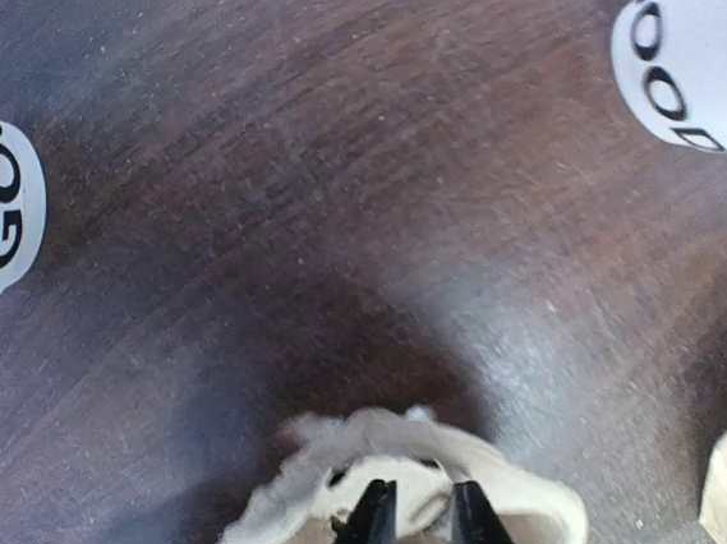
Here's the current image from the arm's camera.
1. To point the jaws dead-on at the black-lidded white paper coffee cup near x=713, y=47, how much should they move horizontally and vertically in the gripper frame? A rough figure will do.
Centering the claw on the black-lidded white paper coffee cup near x=713, y=47 means moving it 7 cm right and 11 cm up.
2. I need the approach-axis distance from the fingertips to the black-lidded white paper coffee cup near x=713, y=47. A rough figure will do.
The approach-axis offset between the TCP and the black-lidded white paper coffee cup near x=713, y=47 is 3 cm.
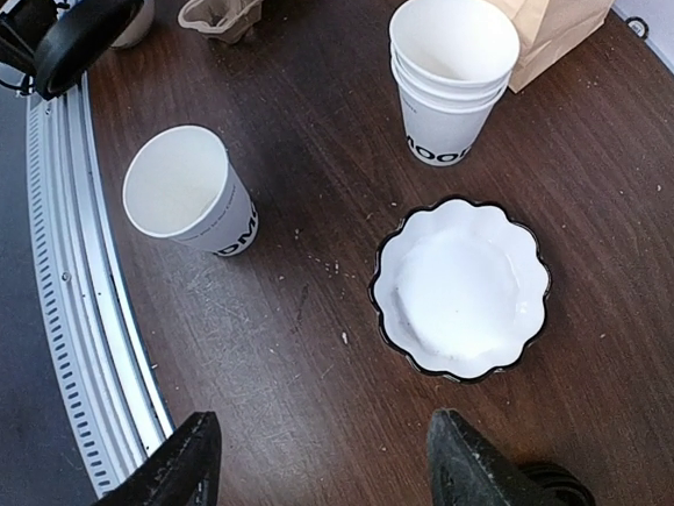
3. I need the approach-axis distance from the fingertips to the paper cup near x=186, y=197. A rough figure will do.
The approach-axis offset between the TCP and the paper cup near x=186, y=197 is 24 cm.
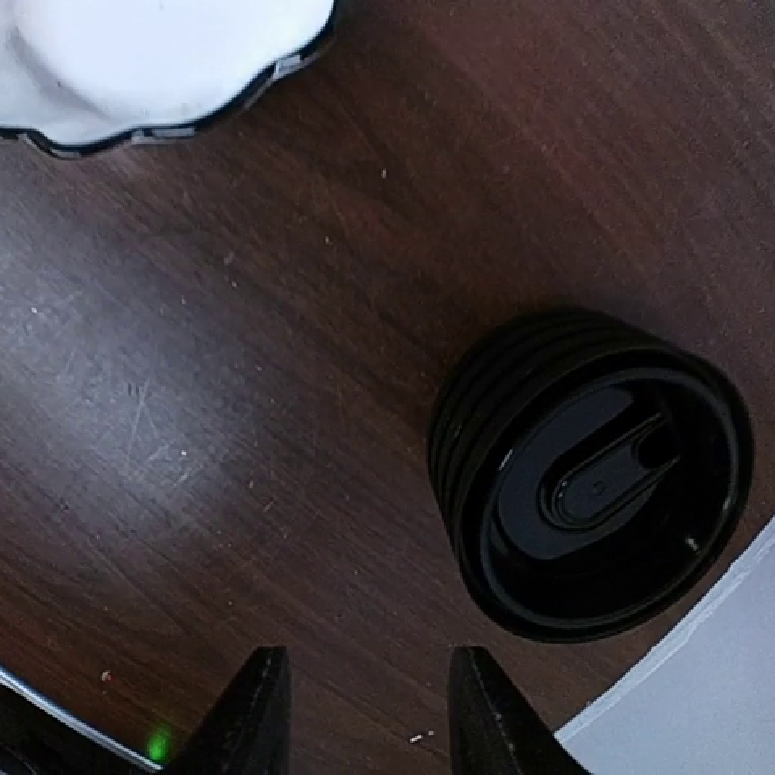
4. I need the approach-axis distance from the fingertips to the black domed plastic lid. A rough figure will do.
The approach-axis offset between the TCP and the black domed plastic lid is 6 cm.
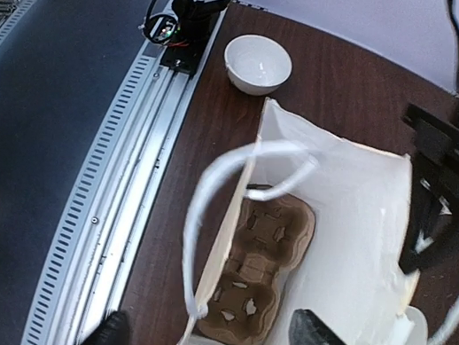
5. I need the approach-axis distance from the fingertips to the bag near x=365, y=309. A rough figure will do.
The approach-axis offset between the TCP and the bag is 7 cm.
